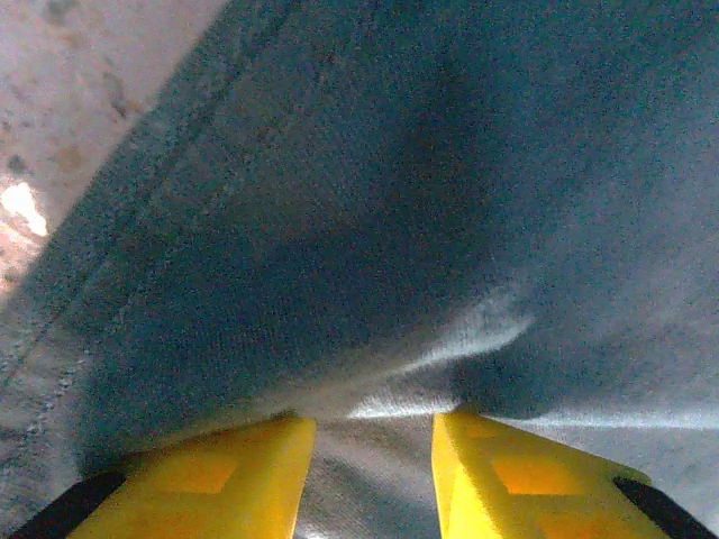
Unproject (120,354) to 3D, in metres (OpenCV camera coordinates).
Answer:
(-0.037, 0.013, 0.067)

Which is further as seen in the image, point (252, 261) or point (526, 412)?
point (526, 412)

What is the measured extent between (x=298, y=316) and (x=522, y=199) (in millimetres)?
41

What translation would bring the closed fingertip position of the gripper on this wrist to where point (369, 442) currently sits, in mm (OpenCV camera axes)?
(1, 4, 3)

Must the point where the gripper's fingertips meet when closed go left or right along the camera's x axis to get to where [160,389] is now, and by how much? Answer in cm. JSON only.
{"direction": "left", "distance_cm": 3.3}

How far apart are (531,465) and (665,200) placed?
0.178 ft

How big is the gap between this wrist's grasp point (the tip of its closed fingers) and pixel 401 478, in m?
0.022

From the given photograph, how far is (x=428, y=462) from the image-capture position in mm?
103

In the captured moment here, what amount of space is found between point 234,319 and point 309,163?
0.028 meters

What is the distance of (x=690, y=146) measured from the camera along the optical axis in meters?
0.074

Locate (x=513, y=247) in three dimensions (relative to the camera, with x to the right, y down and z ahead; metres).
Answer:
(0.026, -0.004, 0.075)

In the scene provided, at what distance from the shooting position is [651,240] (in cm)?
8.5

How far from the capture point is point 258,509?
6.2 cm

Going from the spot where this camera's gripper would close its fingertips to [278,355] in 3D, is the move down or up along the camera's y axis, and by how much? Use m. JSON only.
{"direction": "up", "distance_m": 0.020}

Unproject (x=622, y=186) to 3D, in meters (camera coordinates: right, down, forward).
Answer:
(0.046, -0.014, 0.076)

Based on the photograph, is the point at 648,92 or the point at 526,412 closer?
the point at 648,92

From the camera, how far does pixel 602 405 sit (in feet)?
0.335

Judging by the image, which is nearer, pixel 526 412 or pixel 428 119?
pixel 428 119

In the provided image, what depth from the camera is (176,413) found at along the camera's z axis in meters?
0.072

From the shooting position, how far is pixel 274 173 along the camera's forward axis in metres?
0.061

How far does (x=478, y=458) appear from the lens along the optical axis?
2.66 inches

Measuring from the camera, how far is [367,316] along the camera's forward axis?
2.92 inches

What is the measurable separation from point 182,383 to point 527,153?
66mm

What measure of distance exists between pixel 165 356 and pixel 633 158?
3.30 inches

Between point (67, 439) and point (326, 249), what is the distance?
5.1 centimetres
